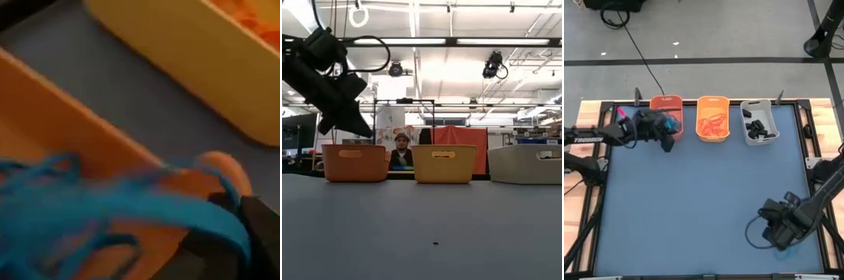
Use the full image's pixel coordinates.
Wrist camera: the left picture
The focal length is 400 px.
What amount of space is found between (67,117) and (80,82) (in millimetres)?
65

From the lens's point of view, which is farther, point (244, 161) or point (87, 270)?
point (244, 161)

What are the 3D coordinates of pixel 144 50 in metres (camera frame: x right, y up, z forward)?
(0.004, 0.057, 0.260)

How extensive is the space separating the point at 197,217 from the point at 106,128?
10.3cm

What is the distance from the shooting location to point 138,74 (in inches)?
10.38

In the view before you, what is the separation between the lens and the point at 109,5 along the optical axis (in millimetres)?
254

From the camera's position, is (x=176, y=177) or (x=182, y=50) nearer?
(x=176, y=177)

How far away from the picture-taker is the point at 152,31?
23.7 cm

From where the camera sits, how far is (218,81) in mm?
220

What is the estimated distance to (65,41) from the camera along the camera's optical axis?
10.74 inches

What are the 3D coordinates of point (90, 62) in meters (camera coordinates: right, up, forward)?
(-0.030, 0.049, 0.266)

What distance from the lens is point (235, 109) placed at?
0.747ft

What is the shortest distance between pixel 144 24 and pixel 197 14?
51 millimetres

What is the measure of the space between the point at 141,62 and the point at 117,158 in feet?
0.33

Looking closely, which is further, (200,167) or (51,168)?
(51,168)

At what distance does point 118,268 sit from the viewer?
0.19 meters

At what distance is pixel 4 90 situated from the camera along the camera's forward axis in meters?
0.21
